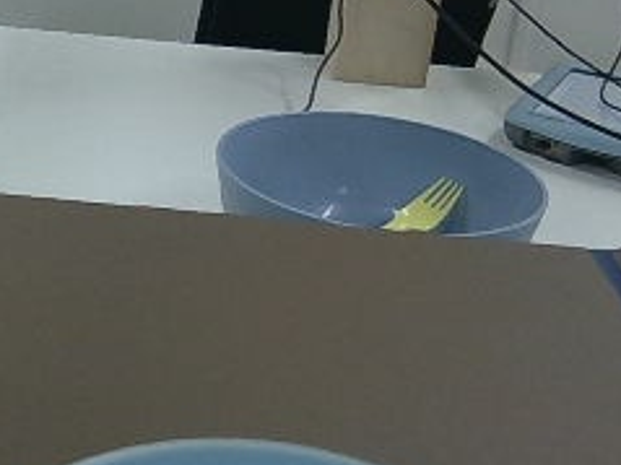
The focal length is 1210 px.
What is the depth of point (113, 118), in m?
1.046
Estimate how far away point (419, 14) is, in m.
1.165
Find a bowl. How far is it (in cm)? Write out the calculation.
Position in the image: (346, 170)
Edges: (216, 156), (544, 187)
Apparent span = √((544 - 216)² + (187 - 156)²) = 329 px
Physical span ≈ 19.6 cm
Depth = focal length × physical span / apparent span = 1210 × 19.6 / 329 = 72.1 cm
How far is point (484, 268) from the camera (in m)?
0.590
